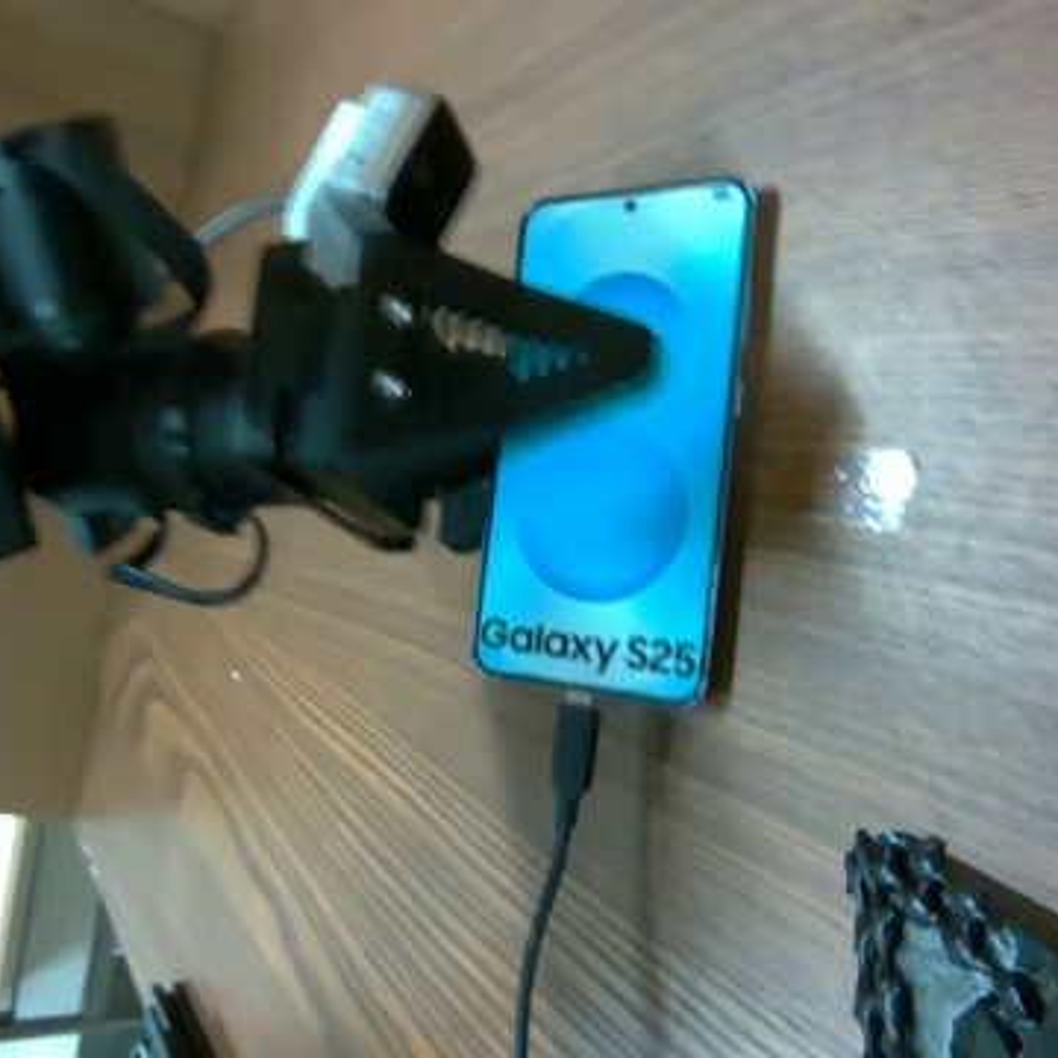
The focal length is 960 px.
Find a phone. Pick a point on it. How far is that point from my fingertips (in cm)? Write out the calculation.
Where the fingertips would meet: at (399, 877), depth ≈ 9.5 cm
Phone: at (603, 553), depth ≈ 26.9 cm
Ahead = object depth − fingertip depth = 26.9 − 9.5 = 17.4 cm
Right of the fingertips ≈ 5.7 cm
Down from the fingertips ≈ -2.7 cm
Straight-line distance = √(ahead² + right² + down²) = √(17.4² + 5.7² + (-2.7)²) = 18.5 cm
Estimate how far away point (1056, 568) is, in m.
0.182
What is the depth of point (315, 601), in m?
0.492
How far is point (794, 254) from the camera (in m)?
0.250
